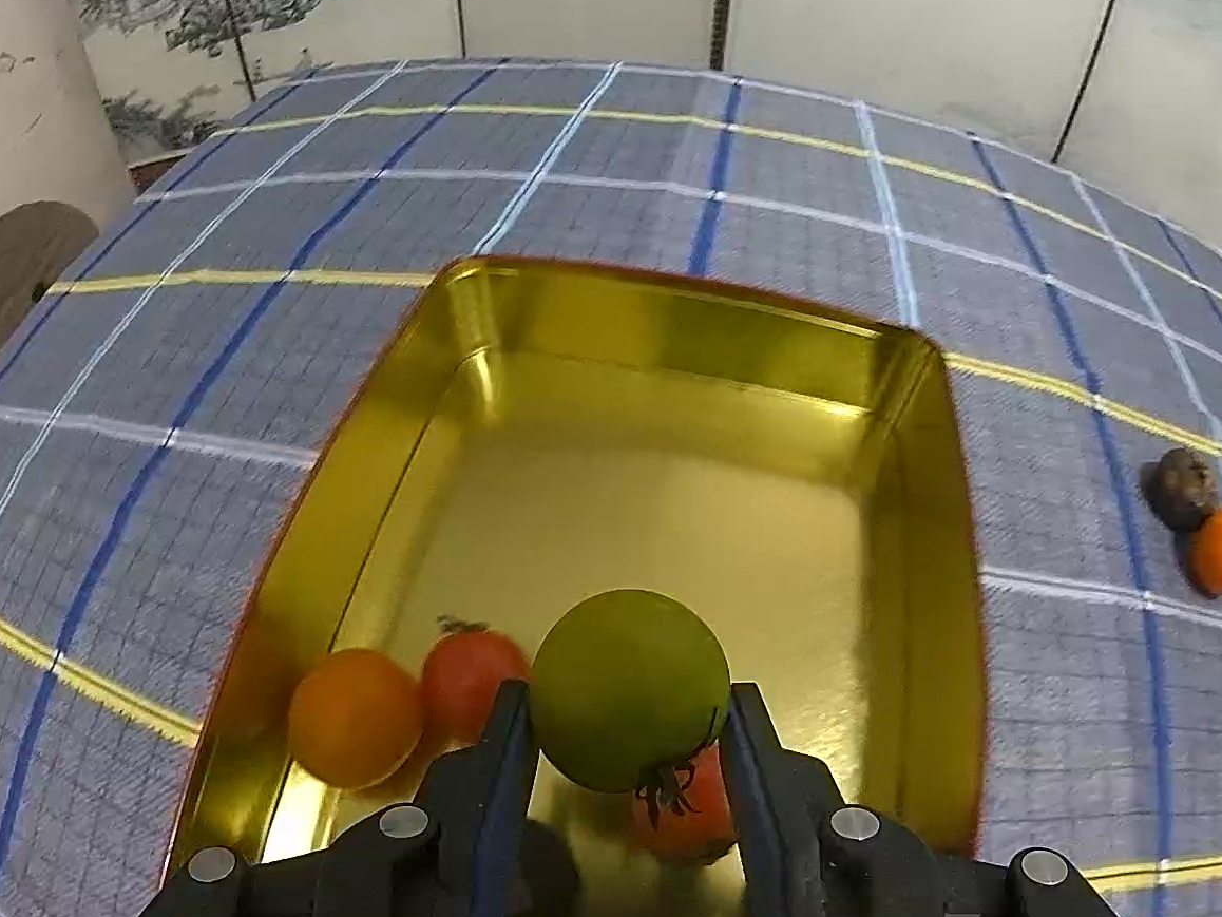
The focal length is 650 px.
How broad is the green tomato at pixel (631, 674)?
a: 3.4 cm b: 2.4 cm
a: 3.4 cm
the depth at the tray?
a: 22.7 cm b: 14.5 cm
a: 22.7 cm
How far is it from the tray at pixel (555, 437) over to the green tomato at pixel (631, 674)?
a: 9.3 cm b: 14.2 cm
b: 14.2 cm
